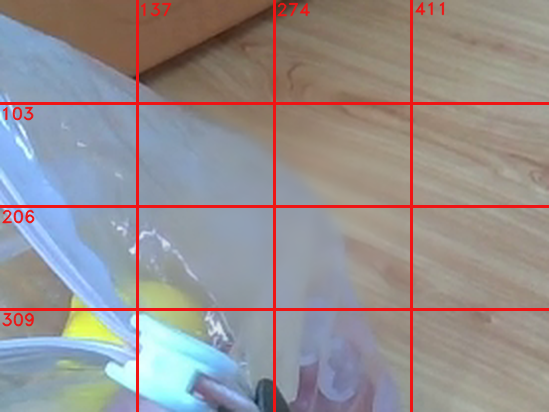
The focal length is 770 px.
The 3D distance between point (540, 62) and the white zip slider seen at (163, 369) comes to 46.2 centimetres.
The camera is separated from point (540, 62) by 50.1 centimetres.
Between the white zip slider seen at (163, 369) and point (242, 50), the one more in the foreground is the white zip slider seen at (163, 369).
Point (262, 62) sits 52.6 centimetres from the camera.
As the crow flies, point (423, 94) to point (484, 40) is 5.9 centimetres.
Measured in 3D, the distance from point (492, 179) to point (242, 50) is 19.0 centimetres.
